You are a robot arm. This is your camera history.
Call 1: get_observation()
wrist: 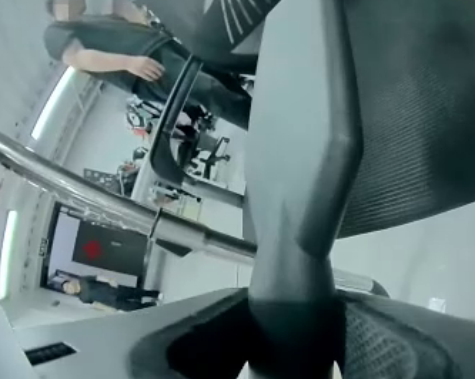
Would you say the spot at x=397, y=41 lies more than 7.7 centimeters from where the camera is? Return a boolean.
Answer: true
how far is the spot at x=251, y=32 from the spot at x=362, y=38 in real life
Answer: around 27.3 centimeters
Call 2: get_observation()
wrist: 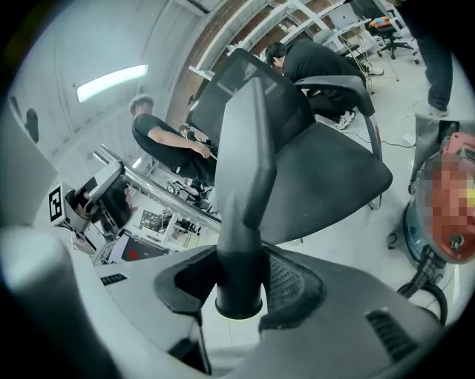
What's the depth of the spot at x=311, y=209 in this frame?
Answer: around 31.4 centimeters
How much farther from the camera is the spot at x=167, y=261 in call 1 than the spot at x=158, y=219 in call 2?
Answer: 288.6 centimeters
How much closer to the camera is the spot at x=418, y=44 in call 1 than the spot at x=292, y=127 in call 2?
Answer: 31.9 centimeters
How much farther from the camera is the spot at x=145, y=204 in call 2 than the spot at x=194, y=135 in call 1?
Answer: 156.8 centimeters
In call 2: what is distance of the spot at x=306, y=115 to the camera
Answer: around 41.5 centimeters
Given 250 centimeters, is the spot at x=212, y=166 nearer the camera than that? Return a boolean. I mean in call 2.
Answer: true
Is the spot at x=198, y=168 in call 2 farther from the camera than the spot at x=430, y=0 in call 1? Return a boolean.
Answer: true
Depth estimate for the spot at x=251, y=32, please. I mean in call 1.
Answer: around 42.7 centimeters
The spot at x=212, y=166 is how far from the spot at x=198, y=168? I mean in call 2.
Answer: around 15.0 centimeters
